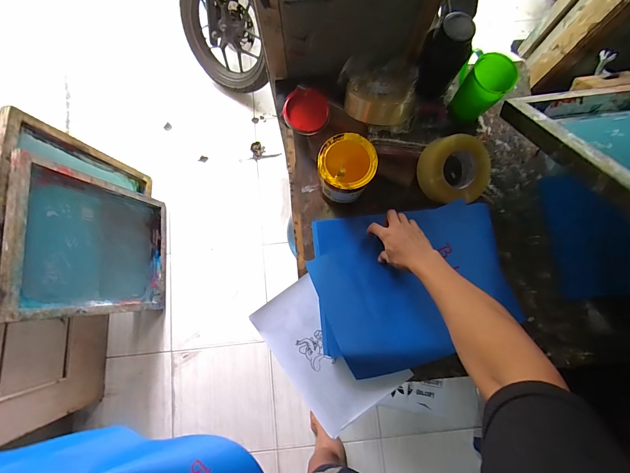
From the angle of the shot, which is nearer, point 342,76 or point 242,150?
point 342,76

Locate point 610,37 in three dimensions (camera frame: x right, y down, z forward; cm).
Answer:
(67.7, -45.7, 71.2)

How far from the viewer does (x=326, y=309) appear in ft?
2.074

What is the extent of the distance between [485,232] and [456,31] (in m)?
0.388

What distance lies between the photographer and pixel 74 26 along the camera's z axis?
171.9 centimetres

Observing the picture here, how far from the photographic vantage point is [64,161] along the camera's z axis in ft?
3.439

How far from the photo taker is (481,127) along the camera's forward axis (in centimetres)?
73.9

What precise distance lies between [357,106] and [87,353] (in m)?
1.252

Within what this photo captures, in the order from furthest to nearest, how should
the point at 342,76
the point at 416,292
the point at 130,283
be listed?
1. the point at 130,283
2. the point at 342,76
3. the point at 416,292

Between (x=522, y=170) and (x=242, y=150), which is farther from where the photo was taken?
(x=242, y=150)

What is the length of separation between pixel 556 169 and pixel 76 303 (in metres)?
1.359

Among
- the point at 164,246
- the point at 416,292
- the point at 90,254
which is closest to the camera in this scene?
the point at 416,292

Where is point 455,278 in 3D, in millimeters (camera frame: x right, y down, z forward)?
(194, 59, 430)

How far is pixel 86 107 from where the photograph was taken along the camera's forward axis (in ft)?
4.743

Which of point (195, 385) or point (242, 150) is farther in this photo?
point (242, 150)

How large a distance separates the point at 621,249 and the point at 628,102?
310mm

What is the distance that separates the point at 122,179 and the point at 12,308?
639 millimetres

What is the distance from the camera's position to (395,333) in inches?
24.62

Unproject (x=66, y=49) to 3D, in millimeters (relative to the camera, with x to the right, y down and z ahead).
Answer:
(-1283, -963, 1603)

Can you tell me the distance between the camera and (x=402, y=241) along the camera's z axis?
539 millimetres

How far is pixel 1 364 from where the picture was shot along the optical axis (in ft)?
2.752

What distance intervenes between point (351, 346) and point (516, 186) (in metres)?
0.514

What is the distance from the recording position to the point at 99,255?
1.070 metres
